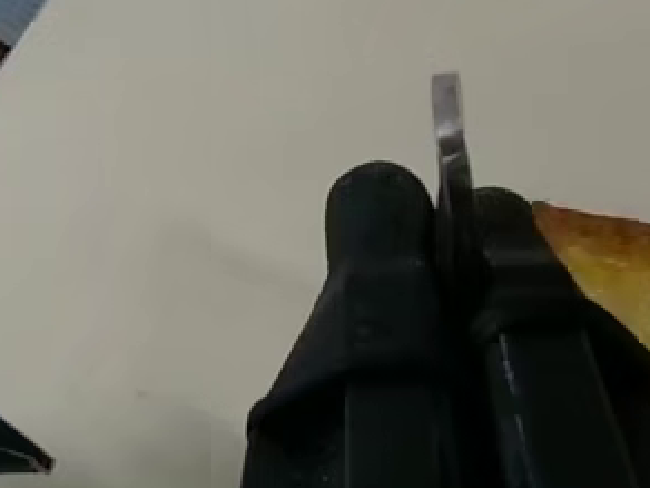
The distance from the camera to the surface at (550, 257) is 0.082 m.
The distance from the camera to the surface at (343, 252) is 0.081 m.
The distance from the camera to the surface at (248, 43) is 0.372 m.
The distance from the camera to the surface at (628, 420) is 0.068 m.
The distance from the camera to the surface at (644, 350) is 0.074 m.
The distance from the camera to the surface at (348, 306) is 0.072 m.
